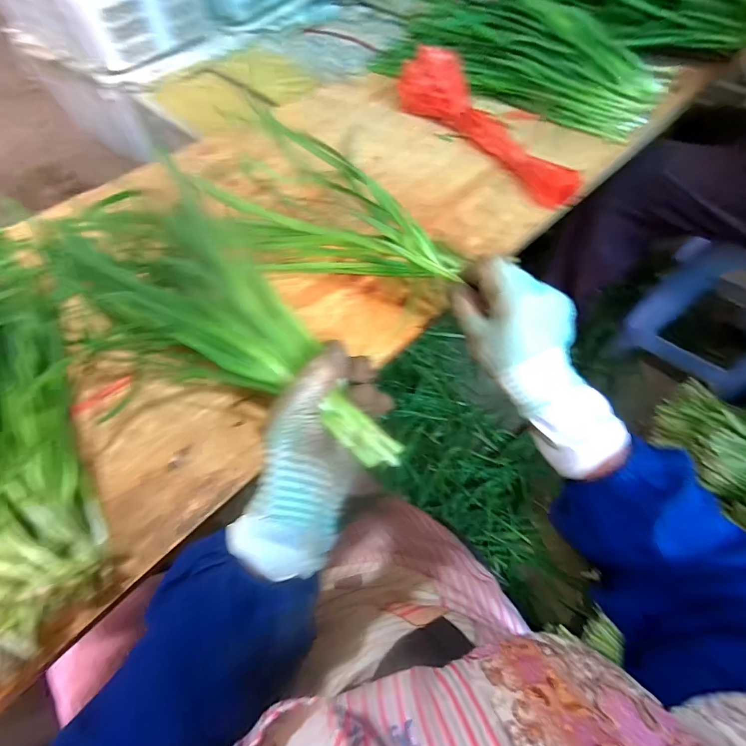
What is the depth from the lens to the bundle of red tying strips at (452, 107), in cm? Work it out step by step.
Opposite edges: (404, 64), (580, 186)
True size across the line of sight ≈ 29.5 cm
Apparent size = √((580 - 404)² + (186 - 64)²) = 214 px
Focal length ≈ 380 px
Distance = focal length × true size / apparent size = 380 × 29.5 / 214 = 52.4 cm
